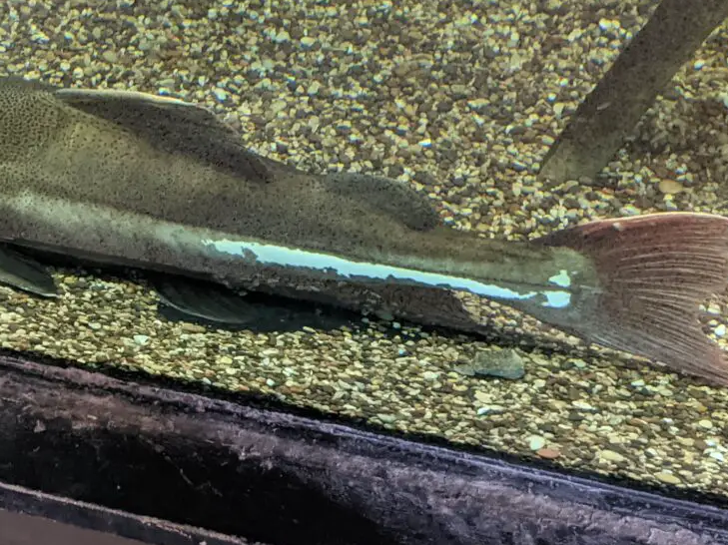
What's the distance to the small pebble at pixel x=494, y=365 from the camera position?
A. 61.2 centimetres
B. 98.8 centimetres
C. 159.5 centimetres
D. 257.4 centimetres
B
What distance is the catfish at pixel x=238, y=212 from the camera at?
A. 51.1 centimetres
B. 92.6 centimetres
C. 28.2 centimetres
B
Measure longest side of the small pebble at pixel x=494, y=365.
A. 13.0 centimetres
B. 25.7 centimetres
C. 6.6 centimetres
C
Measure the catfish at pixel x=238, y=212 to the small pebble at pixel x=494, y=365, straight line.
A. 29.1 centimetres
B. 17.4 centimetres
A
